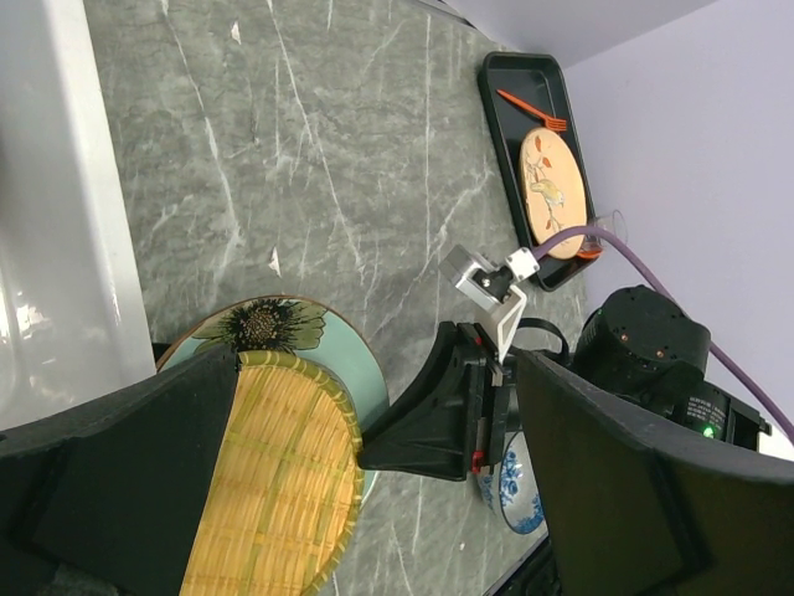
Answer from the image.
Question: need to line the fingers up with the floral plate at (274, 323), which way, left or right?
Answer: left

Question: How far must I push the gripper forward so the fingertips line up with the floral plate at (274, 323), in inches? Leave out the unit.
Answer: 4.9

